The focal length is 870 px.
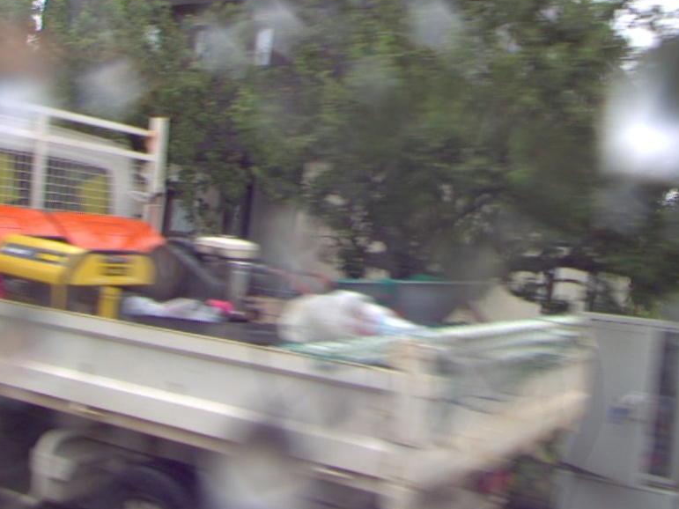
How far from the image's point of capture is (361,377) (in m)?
3.02

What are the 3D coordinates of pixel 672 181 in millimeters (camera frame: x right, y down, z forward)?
(2145, -445, 5537)

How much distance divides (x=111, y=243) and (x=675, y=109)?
14.0 ft

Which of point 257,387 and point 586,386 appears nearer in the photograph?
point 257,387

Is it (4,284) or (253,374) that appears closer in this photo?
(253,374)

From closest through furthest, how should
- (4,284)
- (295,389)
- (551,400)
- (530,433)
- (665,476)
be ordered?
(295,389)
(530,433)
(551,400)
(4,284)
(665,476)

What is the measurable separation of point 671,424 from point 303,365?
3.36 meters

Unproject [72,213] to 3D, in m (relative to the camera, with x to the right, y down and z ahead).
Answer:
(-1.68, -0.24, 5.56)

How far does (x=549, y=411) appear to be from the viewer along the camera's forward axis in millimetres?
3993

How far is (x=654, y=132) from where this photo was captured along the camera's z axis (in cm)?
551

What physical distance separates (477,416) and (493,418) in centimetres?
17

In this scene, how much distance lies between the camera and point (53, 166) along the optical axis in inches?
215

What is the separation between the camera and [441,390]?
9.39 feet

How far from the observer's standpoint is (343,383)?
3.05 metres

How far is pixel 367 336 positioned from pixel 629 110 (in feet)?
13.3

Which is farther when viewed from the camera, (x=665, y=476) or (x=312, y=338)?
(x=665, y=476)

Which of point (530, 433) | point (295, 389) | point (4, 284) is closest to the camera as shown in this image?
point (295, 389)

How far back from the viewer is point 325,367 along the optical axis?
3074 millimetres

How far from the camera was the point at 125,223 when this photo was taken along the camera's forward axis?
589cm

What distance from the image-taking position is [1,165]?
507cm

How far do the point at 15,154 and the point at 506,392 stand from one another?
3.22m

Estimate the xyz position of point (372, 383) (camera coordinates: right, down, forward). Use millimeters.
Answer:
(115, 431, 2988)

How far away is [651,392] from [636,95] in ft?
6.59
